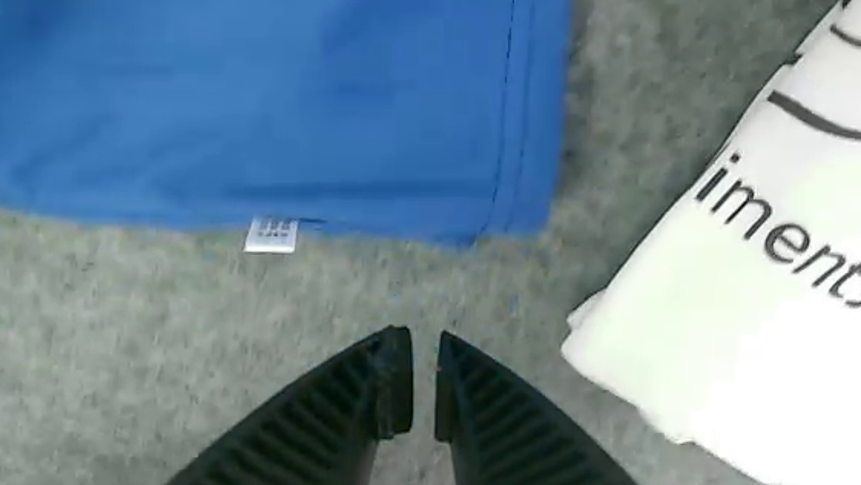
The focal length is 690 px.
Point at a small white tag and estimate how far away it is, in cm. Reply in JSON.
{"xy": [270, 235], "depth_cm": 22.0}
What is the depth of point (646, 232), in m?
0.234
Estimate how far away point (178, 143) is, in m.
0.212
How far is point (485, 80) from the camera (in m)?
0.209
